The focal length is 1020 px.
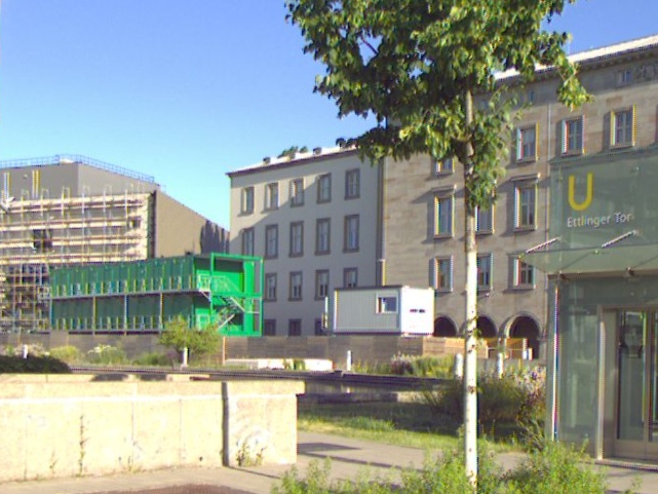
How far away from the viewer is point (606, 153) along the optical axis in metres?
15.1

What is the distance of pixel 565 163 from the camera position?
1551cm

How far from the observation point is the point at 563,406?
15.1m

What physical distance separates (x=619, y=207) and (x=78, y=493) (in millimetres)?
9092

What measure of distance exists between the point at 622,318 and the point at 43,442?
887cm

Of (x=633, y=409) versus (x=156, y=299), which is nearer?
(x=633, y=409)

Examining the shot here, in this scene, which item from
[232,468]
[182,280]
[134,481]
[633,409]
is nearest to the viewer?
[134,481]

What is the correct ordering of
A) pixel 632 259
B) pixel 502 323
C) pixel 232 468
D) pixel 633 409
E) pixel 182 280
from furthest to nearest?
pixel 182 280, pixel 502 323, pixel 633 409, pixel 632 259, pixel 232 468

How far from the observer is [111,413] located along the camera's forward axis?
10.3 m

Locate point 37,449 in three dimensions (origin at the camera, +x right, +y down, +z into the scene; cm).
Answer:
(-285, 189, 969)

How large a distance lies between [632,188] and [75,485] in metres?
9.09

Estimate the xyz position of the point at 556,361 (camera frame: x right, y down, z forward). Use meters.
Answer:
(3.37, 1.64, 15.14)

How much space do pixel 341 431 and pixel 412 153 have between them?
27.6ft

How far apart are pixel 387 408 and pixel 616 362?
6.70m

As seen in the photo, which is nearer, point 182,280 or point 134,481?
point 134,481

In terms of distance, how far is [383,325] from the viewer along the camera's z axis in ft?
209

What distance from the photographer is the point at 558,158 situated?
1567 centimetres

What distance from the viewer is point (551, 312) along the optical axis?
50.2ft

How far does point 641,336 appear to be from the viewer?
1543cm

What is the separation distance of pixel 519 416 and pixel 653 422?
421 cm

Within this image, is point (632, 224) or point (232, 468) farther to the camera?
point (632, 224)

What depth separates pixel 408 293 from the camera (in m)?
63.1

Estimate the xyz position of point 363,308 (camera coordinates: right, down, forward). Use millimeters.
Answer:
(2230, 3828, 65132)
